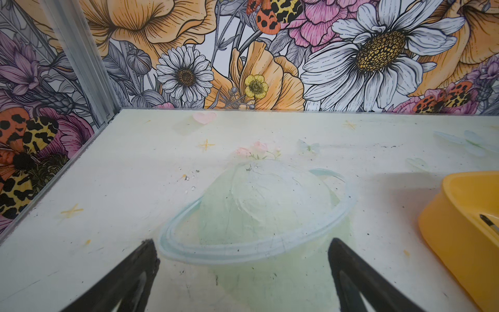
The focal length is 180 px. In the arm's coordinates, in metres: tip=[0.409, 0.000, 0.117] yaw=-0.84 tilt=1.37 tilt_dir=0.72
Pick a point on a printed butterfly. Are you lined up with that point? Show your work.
Printed butterfly: at (278, 11)
Spot straight below the gripper: (236, 308)
Offset right in the picture ≈ 0.069 m
Offset up in the picture ≈ 0.390 m
Picture right, in the arm's axes = (cos(yaw), sin(yaw)) = (cos(-0.84), sin(-0.84)) = (0.667, -0.745)
Picture up, in the arm's axes = (-sin(yaw), cos(yaw)) = (0.745, 0.667)
Move = offset right * picture right + offset up * picture up = 0.069 * (0.667, -0.745) + 0.390 * (0.745, 0.667) = (0.337, 0.209) m
Goal = tip + move = (0.409, 0.000) + (0.337, 0.209) = (0.746, 0.209) m
Length of the move = sqrt(0.337^2 + 0.209^2) = 0.397 m
Lined up (within 0.02 m)? 0.397 >= 0.02, so no
